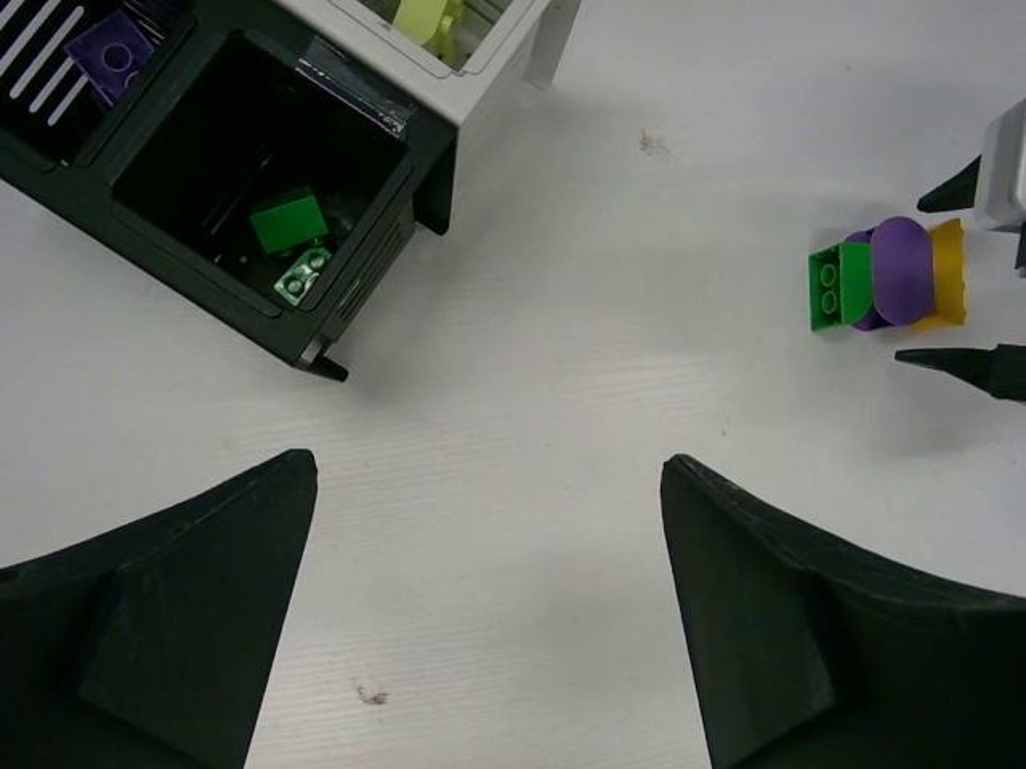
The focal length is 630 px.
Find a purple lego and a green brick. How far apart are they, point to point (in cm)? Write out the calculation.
Purple lego: pixel (113, 52), depth ≈ 27.9 cm
Green brick: pixel (290, 220), depth ≈ 29.2 cm
Gap across the image ≈ 10.6 cm
Depth gap = 29.2 - 27.9 = 1.3 cm
Total distance = √(gap across the image² + depth gap²) = √(10.6² + 1.3²) = 10.7 cm
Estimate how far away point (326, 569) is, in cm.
34.5
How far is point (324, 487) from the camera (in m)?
0.346
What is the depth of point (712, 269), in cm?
37.4
